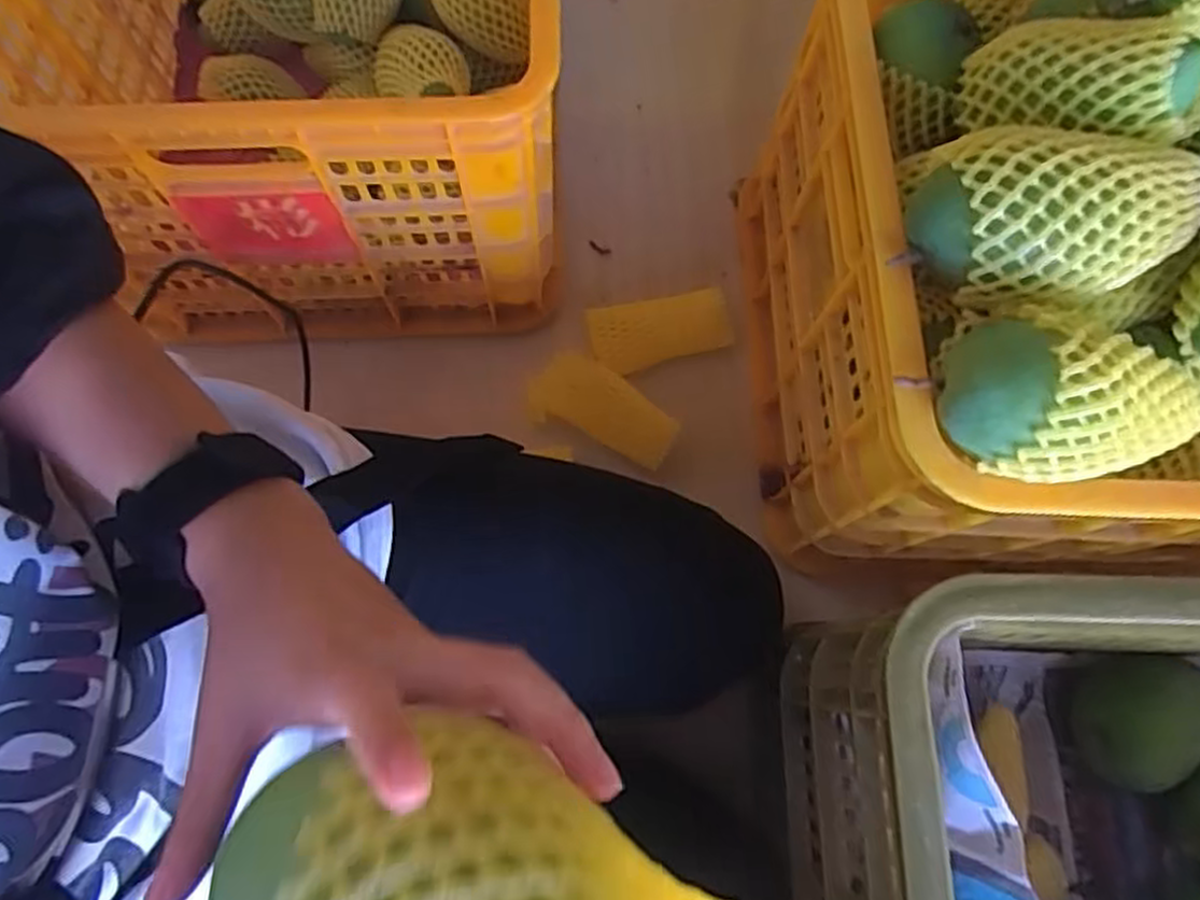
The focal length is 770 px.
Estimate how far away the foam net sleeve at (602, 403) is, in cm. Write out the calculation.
Opposite edges: (537, 376), (675, 441)
Physical span ≈ 13.0 cm
Apparent span = √((675 - 537)² + (441 - 376)²) = 153 px
Distance from the camera = focal length × physical span / apparent span = 770 × 13.0 / 153 = 65.4 cm
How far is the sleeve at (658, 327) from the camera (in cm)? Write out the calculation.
Opposite edges: (587, 345), (730, 320)
Physical span ≈ 13.2 cm
Apparent span = √((730 - 587)² + (345 - 320)²) = 145 px
Distance from the camera = focal length × physical span / apparent span = 770 × 13.2 / 145 = 70.1 cm
